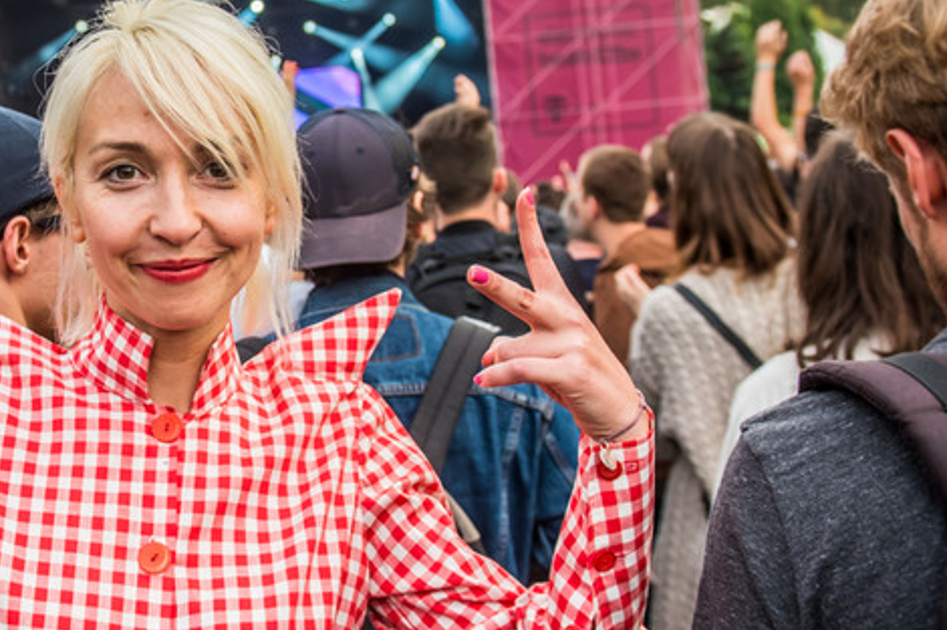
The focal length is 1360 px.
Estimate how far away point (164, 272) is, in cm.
115.5
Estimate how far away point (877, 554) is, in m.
0.976
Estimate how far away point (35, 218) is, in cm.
148.9
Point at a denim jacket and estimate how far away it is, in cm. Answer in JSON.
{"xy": [484, 439], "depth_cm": 171.6}
